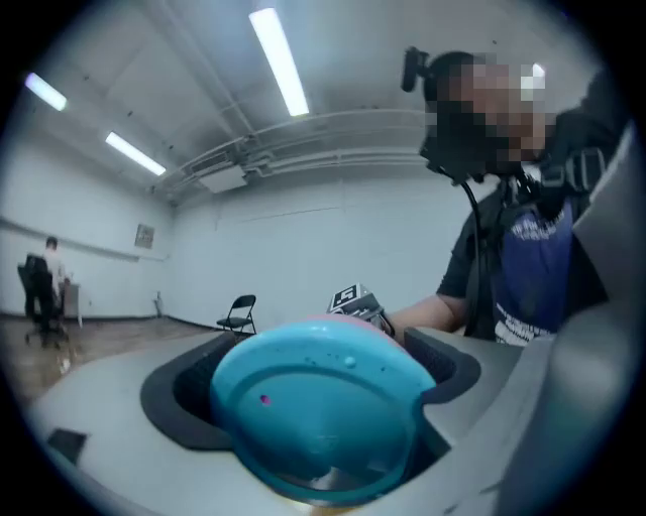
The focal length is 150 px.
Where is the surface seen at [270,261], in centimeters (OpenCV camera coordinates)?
(-112.4, 9.2, 316.8)

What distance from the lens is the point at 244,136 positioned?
2156 millimetres

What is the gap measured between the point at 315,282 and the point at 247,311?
160.7cm

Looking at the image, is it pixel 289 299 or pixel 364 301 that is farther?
pixel 289 299

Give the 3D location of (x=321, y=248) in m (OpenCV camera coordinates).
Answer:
(-0.019, -0.179, 3.054)

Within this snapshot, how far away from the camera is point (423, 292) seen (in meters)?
2.596

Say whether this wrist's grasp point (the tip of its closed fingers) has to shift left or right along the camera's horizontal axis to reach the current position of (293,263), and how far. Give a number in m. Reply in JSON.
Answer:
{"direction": "left", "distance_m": 0.607}

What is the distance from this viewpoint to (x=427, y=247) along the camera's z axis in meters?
2.722

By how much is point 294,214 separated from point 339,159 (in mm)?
1518

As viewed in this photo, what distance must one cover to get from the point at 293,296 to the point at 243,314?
1.202 meters

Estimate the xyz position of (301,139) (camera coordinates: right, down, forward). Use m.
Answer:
(-0.477, -2.676, 2.932)

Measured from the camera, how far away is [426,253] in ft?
8.883

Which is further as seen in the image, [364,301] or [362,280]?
[362,280]

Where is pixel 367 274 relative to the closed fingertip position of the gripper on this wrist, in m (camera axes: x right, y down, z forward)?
(0.862, 0.280, 2.721)

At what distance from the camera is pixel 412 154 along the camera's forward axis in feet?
8.758

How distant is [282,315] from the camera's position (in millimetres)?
2921

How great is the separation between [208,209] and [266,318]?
3.587m

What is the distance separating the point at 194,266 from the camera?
3494 mm

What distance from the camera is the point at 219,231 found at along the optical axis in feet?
11.618

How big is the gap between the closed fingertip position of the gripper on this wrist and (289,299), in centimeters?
304.0

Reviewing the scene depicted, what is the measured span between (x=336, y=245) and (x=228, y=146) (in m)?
3.264

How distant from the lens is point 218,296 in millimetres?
3214

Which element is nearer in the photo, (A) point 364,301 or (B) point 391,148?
(A) point 364,301

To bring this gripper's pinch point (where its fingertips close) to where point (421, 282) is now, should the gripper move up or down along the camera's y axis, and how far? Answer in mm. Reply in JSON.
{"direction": "down", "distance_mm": 442}

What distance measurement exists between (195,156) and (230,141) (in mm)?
1774
